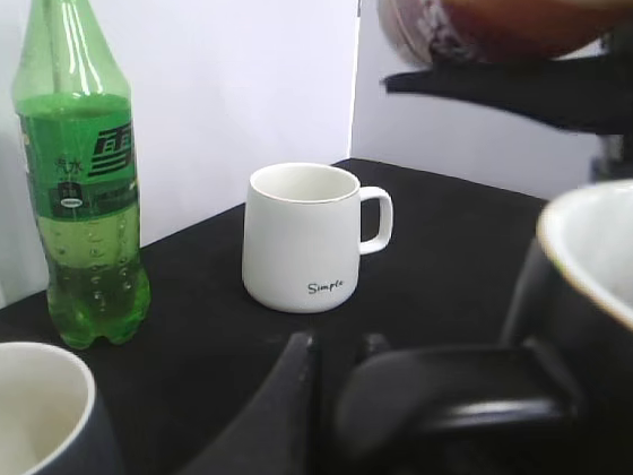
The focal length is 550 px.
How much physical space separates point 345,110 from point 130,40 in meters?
0.359

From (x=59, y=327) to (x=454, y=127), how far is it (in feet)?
1.676

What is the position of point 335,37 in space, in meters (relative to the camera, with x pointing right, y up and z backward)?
(0.023, 0.245, -0.677)

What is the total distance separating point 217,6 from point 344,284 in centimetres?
28.0

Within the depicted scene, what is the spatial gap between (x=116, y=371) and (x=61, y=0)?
0.693 feet

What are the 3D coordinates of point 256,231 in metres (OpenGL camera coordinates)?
(-0.044, 0.005, -0.405)

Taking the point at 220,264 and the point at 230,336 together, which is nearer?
the point at 230,336

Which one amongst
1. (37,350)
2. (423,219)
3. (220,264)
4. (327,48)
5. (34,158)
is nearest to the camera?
(37,350)

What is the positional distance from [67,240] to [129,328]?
75 millimetres

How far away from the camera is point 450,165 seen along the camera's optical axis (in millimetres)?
709

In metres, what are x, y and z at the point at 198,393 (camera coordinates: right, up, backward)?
(-0.069, -0.091, -0.329)

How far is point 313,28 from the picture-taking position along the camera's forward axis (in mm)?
634

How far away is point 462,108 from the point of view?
0.679 metres

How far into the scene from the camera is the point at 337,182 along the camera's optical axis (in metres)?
0.438

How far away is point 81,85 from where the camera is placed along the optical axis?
0.980 feet

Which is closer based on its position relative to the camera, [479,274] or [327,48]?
[479,274]

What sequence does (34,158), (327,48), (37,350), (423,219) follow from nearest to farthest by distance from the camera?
(37,350) → (34,158) → (423,219) → (327,48)

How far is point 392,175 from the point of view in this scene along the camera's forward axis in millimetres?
706

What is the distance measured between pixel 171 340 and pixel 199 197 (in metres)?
0.202

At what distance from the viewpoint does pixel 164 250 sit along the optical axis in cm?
48.9

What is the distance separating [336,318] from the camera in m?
0.404

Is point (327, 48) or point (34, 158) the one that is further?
point (327, 48)

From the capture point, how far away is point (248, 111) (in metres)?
0.574
